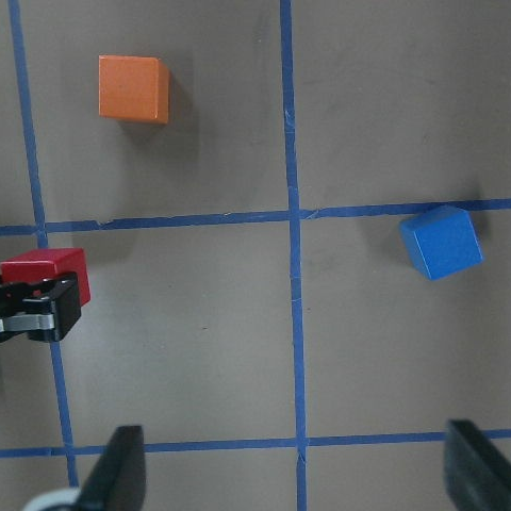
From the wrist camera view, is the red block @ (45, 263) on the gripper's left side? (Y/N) Y
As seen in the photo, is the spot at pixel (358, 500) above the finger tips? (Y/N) N.
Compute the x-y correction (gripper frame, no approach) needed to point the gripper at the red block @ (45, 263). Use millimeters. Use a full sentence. To center the red block @ (45, 263) on the tool axis, the gripper moves 166 millimeters left and 29 millimeters up.
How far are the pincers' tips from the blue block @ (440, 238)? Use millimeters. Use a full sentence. From the fingertips, the distance to the blue block @ (440, 238) comes to 309 millimeters.
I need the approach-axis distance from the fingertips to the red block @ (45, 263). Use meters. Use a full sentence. Projected onto the approach axis, the distance from the fingertips to the red block @ (45, 263) comes to 0.208 meters.
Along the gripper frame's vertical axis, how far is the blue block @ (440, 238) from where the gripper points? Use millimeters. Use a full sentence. The up/down move of the end effector in its own frame that lines it up with the blue block @ (440, 238) is 42 millimeters up.
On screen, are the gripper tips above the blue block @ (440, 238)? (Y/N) N.
